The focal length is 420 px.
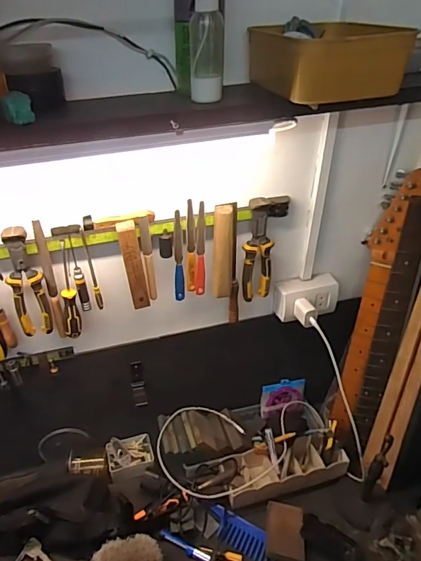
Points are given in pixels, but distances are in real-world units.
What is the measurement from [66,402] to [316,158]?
71.3 centimetres

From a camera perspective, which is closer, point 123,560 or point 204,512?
point 123,560

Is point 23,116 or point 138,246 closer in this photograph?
point 23,116

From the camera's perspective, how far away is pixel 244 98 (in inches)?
24.98

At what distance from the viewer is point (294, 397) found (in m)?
1.080

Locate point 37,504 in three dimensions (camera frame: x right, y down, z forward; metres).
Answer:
(-0.352, 0.452, 0.824)

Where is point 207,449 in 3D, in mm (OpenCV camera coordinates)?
(-11, 376, 946)

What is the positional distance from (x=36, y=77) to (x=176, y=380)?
668 millimetres

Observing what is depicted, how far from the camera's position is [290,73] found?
1.651 feet

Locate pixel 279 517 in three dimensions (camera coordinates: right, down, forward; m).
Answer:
(0.135, 0.482, 0.879)

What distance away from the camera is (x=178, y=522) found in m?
0.853

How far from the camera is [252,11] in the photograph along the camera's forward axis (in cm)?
59.1

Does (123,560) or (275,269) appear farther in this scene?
(275,269)

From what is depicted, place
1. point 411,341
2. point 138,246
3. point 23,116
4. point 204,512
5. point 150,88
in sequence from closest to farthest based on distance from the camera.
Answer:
point 23,116 → point 150,88 → point 138,246 → point 411,341 → point 204,512

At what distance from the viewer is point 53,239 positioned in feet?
2.147

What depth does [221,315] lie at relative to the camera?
0.883 metres

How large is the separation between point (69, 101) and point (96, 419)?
696mm

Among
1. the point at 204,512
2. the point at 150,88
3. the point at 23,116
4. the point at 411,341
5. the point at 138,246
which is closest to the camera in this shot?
the point at 23,116

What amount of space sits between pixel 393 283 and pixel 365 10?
482 millimetres

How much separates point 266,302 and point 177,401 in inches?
12.37

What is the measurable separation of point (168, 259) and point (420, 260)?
479 millimetres

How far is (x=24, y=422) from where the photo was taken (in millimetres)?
896

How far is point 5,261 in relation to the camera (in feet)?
2.184
